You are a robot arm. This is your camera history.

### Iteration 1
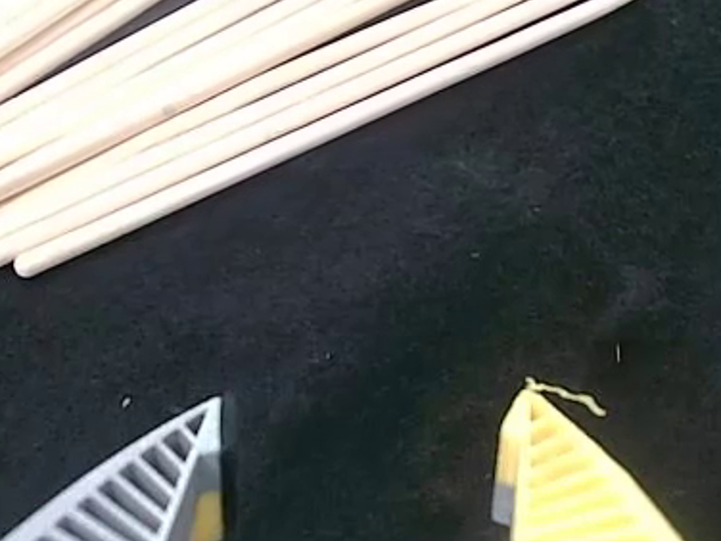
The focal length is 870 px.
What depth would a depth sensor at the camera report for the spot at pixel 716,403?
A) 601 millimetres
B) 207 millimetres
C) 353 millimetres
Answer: B) 207 millimetres
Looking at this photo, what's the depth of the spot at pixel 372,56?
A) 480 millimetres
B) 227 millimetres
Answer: B) 227 millimetres
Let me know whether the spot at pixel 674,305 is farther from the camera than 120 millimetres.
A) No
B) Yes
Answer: B) Yes

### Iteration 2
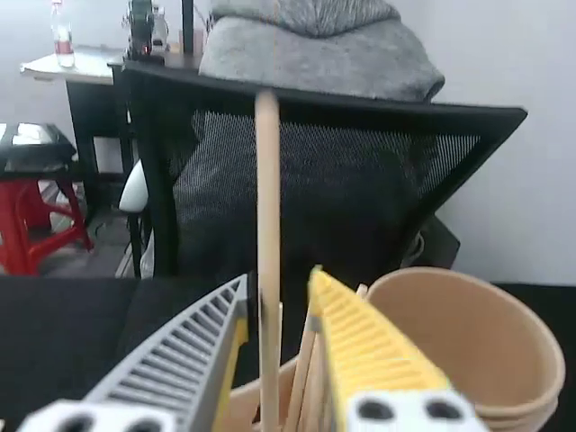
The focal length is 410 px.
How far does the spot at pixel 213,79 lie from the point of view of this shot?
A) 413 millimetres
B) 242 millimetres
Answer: A) 413 millimetres
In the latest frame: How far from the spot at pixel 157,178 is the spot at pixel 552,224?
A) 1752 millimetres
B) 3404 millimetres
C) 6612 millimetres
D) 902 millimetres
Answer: D) 902 millimetres
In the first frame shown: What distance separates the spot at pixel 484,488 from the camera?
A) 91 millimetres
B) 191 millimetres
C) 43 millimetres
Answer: B) 191 millimetres
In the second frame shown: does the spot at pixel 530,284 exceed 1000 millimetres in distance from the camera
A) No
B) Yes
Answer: A) No
